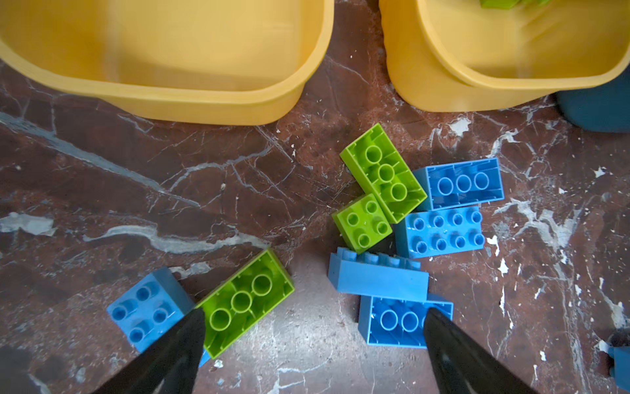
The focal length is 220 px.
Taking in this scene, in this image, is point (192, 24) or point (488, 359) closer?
point (488, 359)

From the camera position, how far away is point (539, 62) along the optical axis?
0.654ft

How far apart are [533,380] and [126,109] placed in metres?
0.376

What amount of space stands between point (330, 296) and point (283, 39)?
19.4 cm

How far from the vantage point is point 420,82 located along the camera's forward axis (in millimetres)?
156

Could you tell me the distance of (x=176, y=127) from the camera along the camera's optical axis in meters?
0.165

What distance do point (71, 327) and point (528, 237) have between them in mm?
368

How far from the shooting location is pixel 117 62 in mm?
157

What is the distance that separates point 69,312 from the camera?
14.9 cm

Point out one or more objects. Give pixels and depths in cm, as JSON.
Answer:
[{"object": "blue lego", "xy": [395, 320], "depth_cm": 15.8}, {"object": "green lego", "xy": [247, 302], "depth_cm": 14.8}]

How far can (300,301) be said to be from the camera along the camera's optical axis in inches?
6.73

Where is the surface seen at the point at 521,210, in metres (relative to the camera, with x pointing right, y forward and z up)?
(0.192, 0.204, -0.013)

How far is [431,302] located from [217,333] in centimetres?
15.0

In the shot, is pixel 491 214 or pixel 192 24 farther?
pixel 491 214

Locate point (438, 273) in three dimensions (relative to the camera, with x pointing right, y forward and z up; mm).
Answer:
(106, 189, -61)

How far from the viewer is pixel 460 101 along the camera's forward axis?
16.1 centimetres

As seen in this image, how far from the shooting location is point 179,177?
0.164m

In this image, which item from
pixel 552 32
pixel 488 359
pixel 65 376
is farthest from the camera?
pixel 552 32
